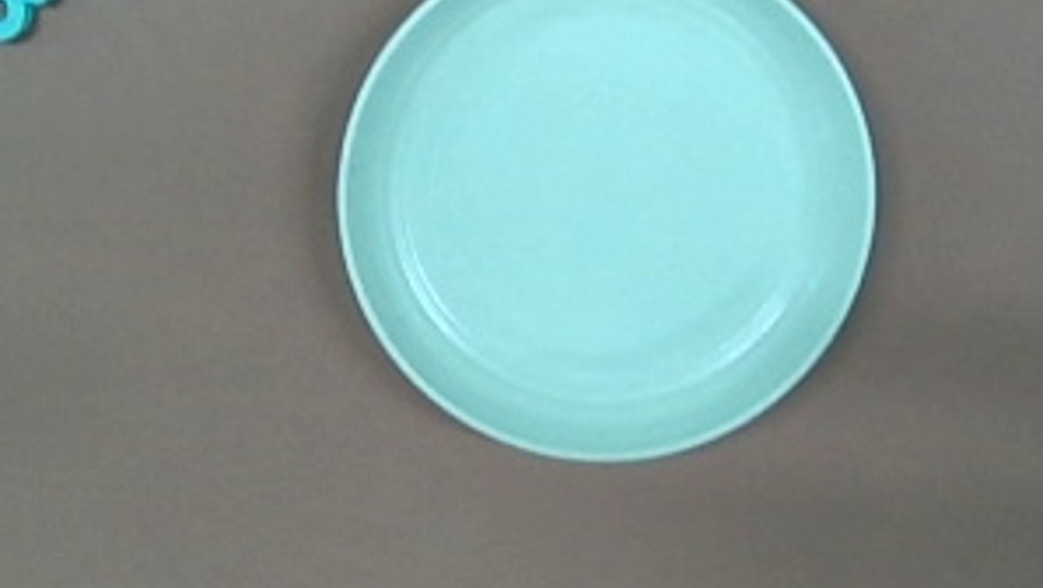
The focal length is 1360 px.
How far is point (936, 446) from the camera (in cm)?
54.6
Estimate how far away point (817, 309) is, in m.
0.516
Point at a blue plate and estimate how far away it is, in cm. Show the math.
Location: (610, 176)
Edges: (341, 197), (873, 197)
Apparent size = 873 - 341 = 532 px
Physical size ≈ 19.8 cm
Distance from the camera = focal length × physical size / apparent size = 1360 × 19.8 / 532 = 50.6 cm
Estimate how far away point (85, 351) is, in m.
0.538
